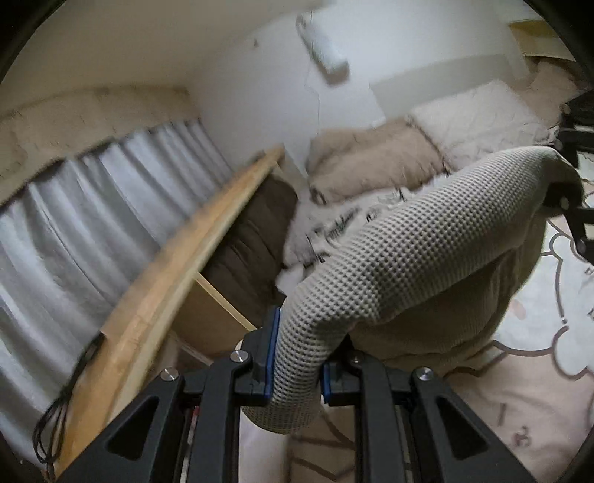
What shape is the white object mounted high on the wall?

Long and roughly cylindrical

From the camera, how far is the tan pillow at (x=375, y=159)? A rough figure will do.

Approximately 69 cm.

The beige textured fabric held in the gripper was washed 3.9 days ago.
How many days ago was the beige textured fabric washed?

3.9 days ago

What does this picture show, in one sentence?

A robotic gripper holds up a beige textured cloth item over a bed with pillows and patterned bedding, beside a wooden rail and a grey curtain.

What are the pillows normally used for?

Resting the head on

